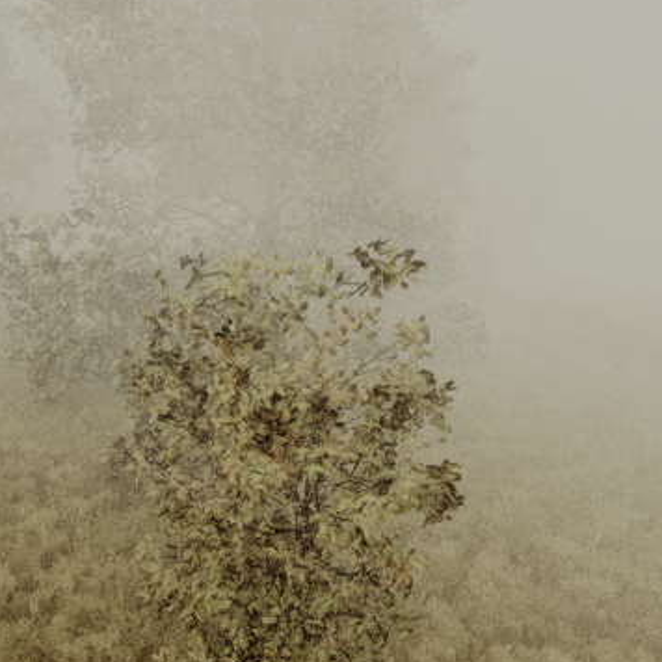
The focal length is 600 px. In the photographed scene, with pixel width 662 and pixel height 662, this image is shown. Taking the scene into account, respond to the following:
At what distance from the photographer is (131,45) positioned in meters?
14.9

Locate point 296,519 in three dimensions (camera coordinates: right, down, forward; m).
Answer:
(-0.26, 1.40, 4.22)

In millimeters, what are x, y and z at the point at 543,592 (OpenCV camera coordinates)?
(2812, 3536, 7946)

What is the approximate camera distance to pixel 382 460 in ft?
12.8

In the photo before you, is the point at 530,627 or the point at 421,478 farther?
the point at 530,627

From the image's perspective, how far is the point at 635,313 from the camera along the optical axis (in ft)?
107

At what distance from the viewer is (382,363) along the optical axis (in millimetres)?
13295

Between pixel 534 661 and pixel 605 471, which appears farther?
pixel 605 471

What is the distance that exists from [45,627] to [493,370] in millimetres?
17258

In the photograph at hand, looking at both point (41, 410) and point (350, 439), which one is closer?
point (350, 439)

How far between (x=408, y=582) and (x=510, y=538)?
21.9 ft

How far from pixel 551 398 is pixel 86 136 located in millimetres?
14151

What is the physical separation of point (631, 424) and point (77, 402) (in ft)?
43.3

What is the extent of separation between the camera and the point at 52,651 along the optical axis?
556cm

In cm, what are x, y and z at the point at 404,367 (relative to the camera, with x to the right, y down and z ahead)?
(47, 27, 404)

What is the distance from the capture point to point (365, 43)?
16.9 metres

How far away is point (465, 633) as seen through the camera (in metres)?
6.66

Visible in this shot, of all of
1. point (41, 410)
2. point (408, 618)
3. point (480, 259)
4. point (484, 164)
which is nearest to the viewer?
point (408, 618)

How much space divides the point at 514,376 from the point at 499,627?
1342 cm

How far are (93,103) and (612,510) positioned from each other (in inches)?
602

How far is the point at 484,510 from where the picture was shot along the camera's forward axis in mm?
9983

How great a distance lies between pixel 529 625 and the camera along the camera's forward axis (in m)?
7.06

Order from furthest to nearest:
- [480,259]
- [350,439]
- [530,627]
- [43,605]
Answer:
[480,259]
[530,627]
[43,605]
[350,439]
